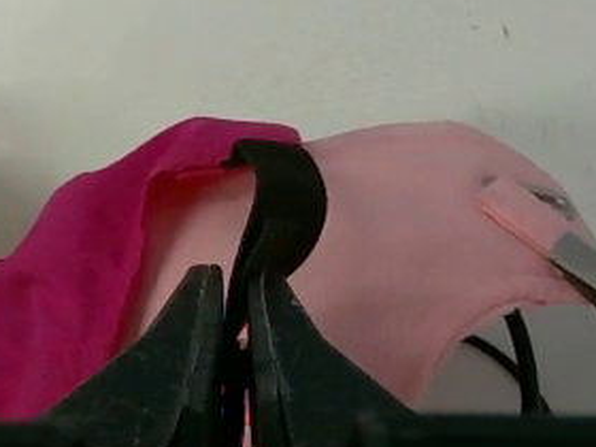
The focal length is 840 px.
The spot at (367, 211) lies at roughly 21 centimetres from the camera.
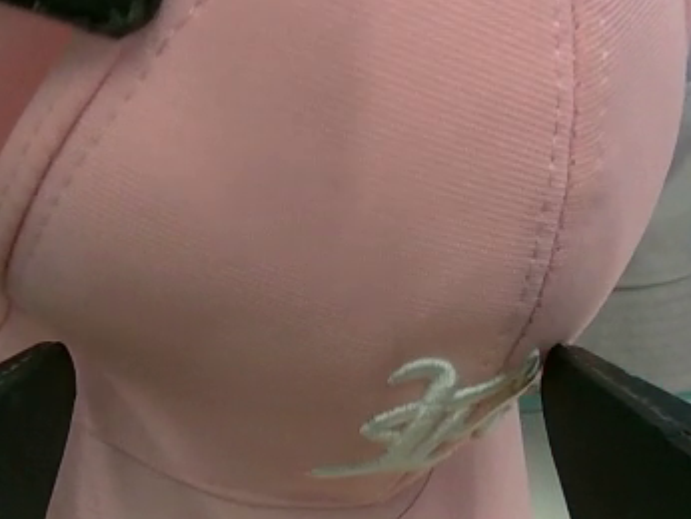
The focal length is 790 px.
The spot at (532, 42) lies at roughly 11 centimetres from the camera.
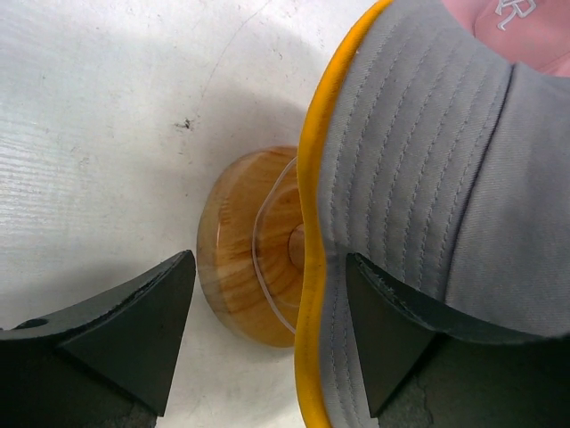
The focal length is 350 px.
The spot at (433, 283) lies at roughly 14 centimetres from the camera.
